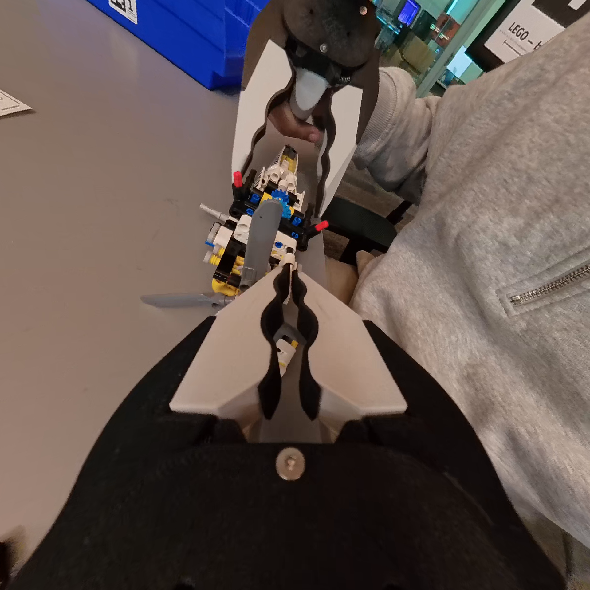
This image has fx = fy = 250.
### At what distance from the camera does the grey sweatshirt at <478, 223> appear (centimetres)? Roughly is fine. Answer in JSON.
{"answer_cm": 22}

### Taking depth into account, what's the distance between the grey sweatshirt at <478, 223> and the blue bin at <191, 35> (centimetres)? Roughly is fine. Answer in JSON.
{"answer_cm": 40}

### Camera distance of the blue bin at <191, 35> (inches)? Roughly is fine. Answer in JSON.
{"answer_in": 12}

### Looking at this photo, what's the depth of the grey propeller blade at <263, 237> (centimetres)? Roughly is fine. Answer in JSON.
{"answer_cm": 12}

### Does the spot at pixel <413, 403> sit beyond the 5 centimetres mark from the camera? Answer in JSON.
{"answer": true}

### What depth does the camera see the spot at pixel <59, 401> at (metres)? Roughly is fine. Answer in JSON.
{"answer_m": 0.12}

